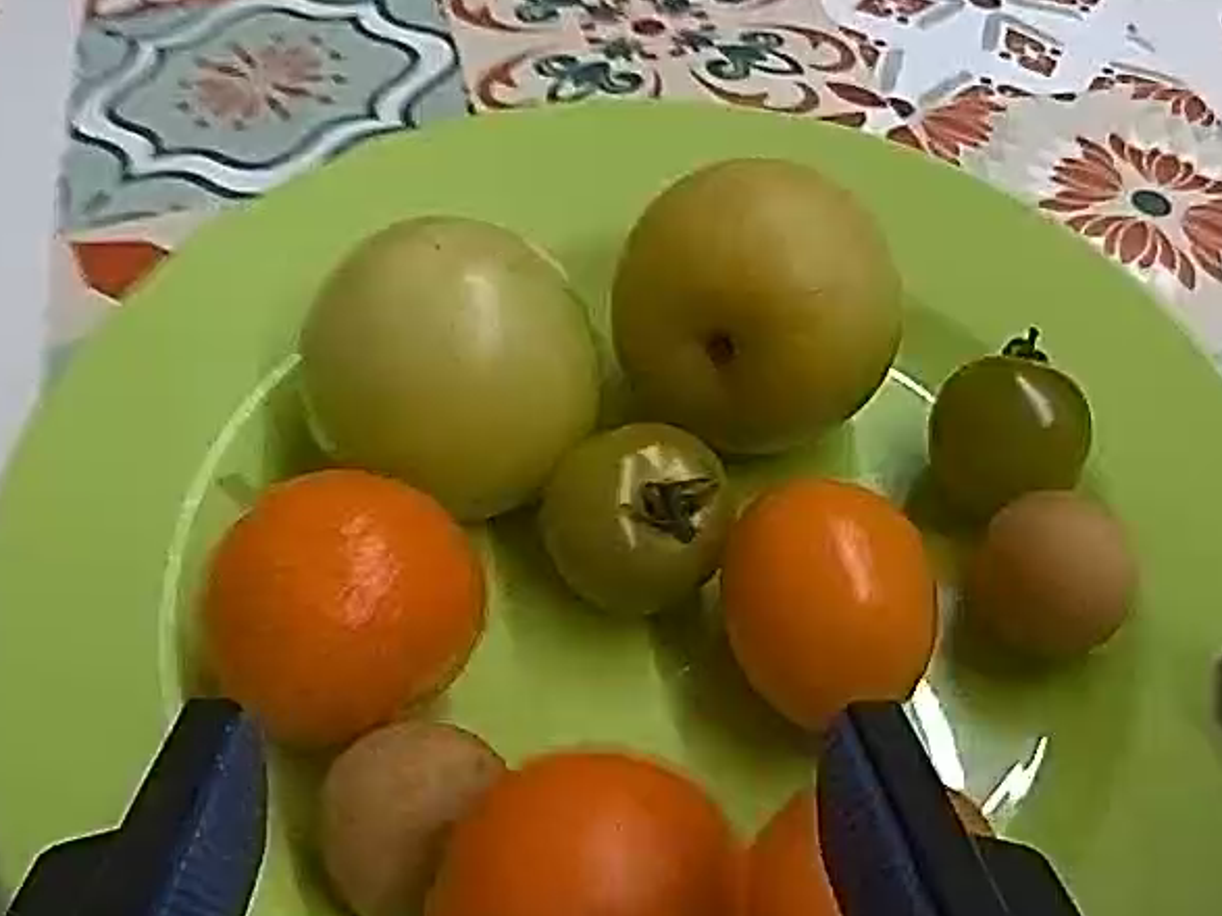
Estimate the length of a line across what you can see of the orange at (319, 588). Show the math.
Real size ≈ 3.5 cm
Endpoints: (241, 516), (434, 694)
Size in the image = √((434 - 241)² + (694 - 516)²) = 263 px
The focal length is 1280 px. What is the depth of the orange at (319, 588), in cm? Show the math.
Distance = focal length × real size / size in the image = 1280 × 3.5 / 263 = 17.0 cm
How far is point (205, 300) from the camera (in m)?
0.226
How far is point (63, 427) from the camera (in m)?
0.205
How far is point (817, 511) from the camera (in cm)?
17.5
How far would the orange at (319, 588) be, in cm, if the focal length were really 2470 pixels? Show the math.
Distance = focal length × real size / size in the image = 2470 × 3.5 / 263 = 32.9 cm
